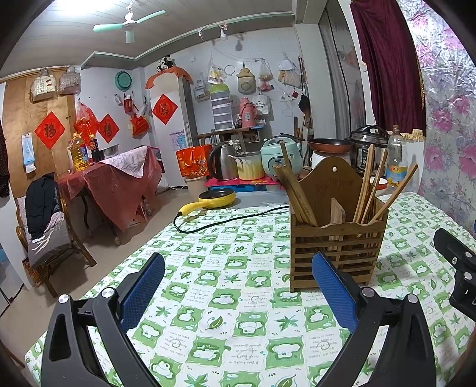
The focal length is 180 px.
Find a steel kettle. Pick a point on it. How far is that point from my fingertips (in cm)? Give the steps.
Where the fingertips would meet: at (238, 250), depth ≈ 13.1 cm
Steel kettle: at (222, 167), depth ≈ 107.6 cm
Forward = object depth - fingertip depth = 107.6 - 13.1 = 94.5 cm
Right of the fingertips ≈ -10.0 cm
Down from the fingertips ≈ -24.7 cm
Distance = √(forward² + right² + down²) = √(94.5² + (-10.0)² + (-24.7)²) = 98.2 cm
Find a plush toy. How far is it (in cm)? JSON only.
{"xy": [164, 62], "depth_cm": 184.6}
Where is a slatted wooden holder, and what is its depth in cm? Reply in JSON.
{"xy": [352, 245], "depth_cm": 22.1}
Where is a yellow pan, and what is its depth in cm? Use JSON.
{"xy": [223, 196], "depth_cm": 69.6}
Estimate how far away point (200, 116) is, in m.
2.413
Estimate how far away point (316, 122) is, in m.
1.963
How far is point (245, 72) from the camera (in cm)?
198.7
